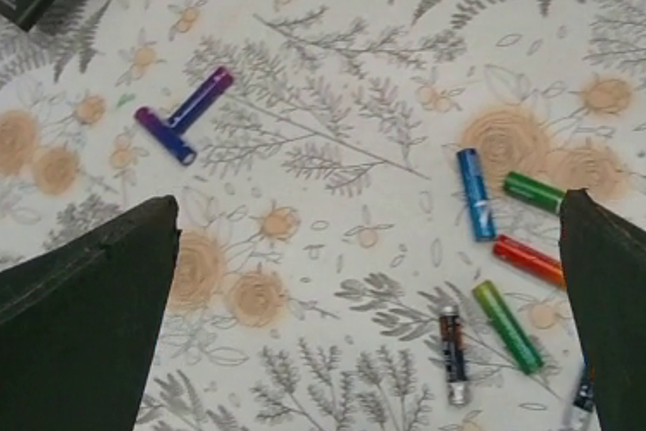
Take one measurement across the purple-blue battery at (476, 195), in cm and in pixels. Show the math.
True size: about 4.4 cm
Edges: (466, 148), (486, 240)
Apparent size = sqrt((486 - 466)^2 + (240 - 148)^2) = 94 px
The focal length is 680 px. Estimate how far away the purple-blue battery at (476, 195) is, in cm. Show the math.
Distance from the camera = focal length * true size / apparent size = 680 * 4.4 / 94 = 31.8 cm
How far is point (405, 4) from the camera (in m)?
0.360
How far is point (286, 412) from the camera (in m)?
0.319
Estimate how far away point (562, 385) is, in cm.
29.2
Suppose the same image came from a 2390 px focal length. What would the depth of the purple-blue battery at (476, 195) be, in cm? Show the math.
Distance from the camera = focal length * true size / apparent size = 2390 * 4.4 / 94 = 111.9 cm
